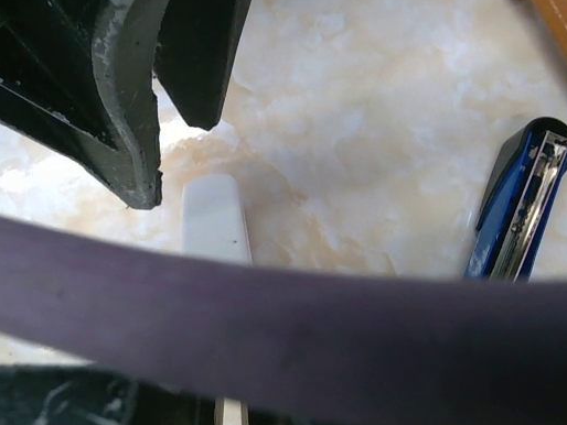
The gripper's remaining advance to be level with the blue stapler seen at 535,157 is 8.7cm.
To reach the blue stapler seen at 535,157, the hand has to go right.
